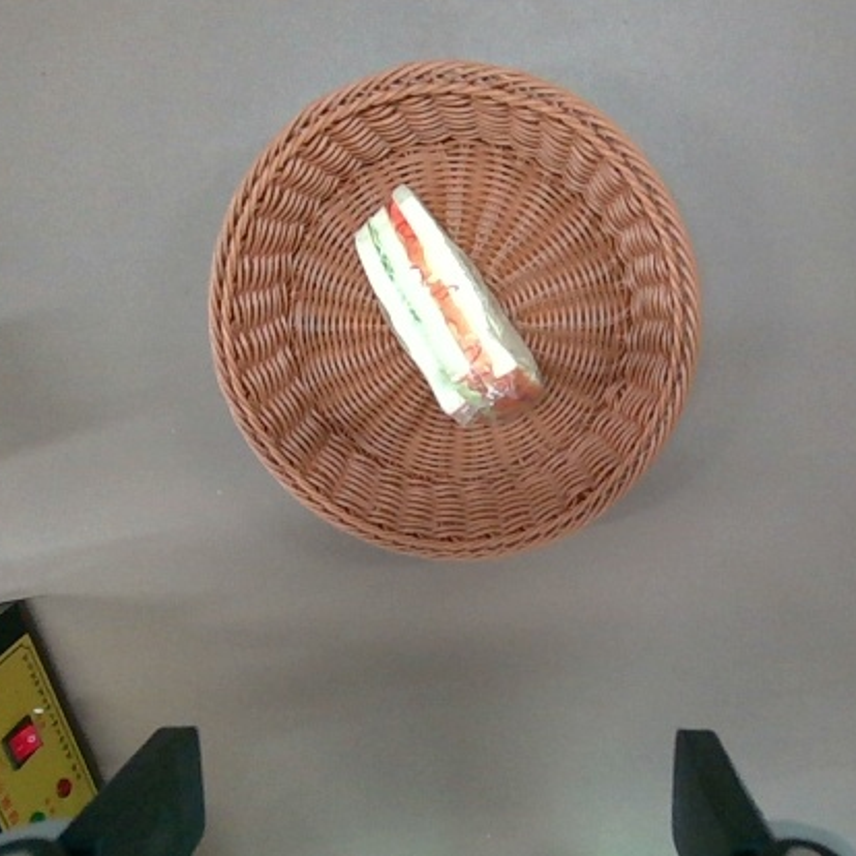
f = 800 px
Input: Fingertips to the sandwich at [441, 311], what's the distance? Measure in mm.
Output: 303 millimetres
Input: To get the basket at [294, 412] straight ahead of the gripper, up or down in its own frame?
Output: up
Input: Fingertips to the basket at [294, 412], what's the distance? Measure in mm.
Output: 393 millimetres
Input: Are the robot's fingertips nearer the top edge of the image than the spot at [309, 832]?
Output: yes
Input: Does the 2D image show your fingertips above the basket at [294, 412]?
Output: no
